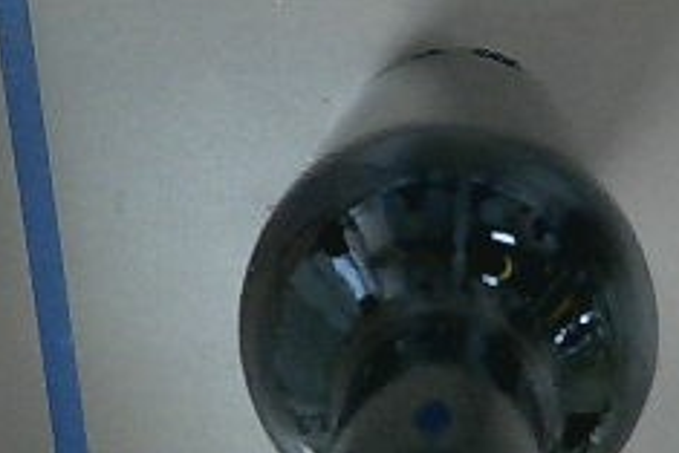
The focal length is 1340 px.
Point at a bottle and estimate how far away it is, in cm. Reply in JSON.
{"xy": [446, 327], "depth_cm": 19.7}
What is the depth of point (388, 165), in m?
0.225
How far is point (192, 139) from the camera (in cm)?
37.8
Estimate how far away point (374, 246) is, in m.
0.213
